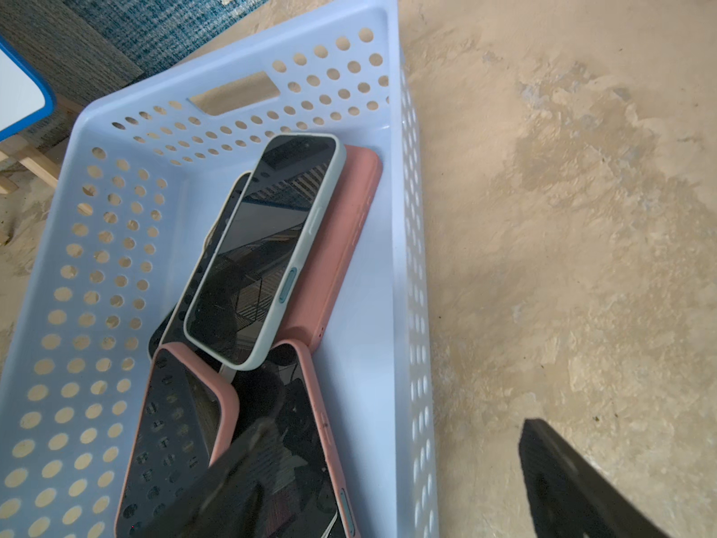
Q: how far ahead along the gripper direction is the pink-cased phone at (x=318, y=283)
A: About 4.9 inches.
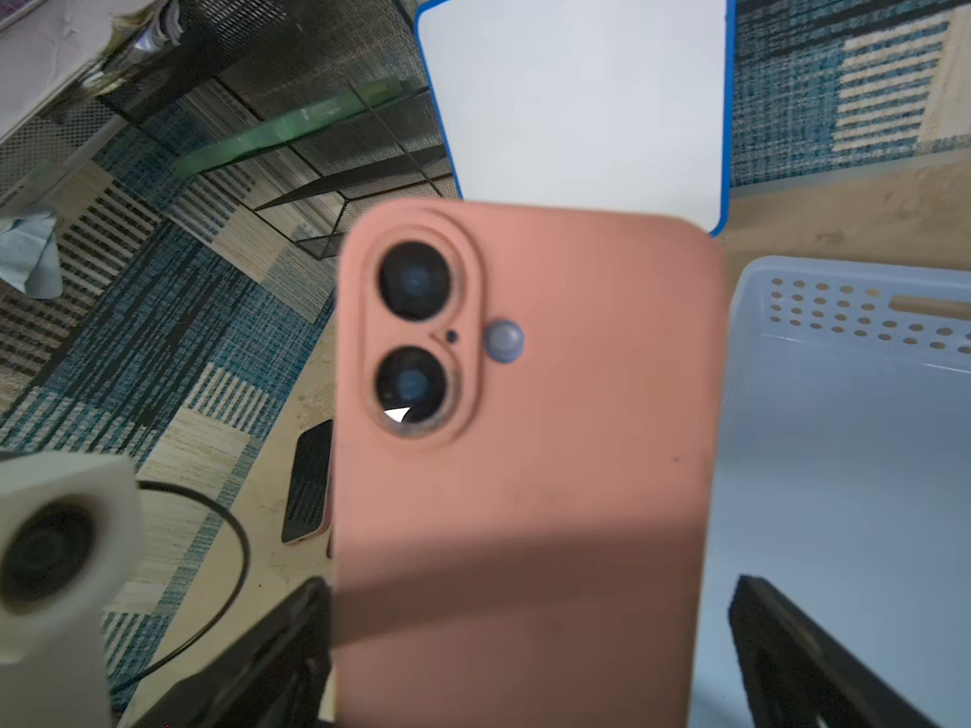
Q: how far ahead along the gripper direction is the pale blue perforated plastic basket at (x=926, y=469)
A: About 6.6 inches.
